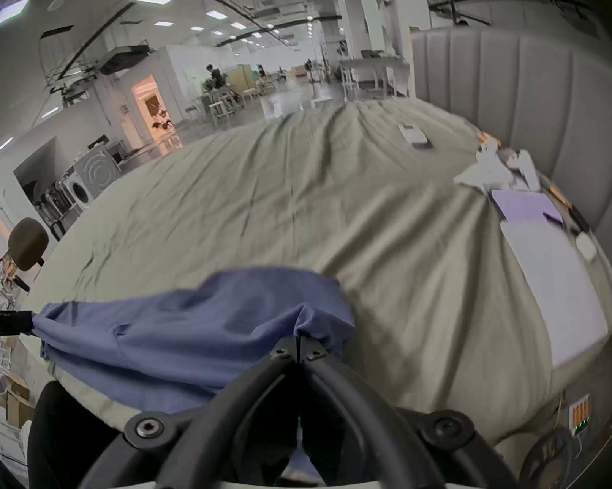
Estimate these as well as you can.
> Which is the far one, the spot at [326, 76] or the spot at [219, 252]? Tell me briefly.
That's the spot at [326, 76].
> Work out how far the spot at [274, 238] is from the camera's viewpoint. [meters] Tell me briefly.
Close to 0.305 metres.
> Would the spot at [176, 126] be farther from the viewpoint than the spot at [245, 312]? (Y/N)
Y
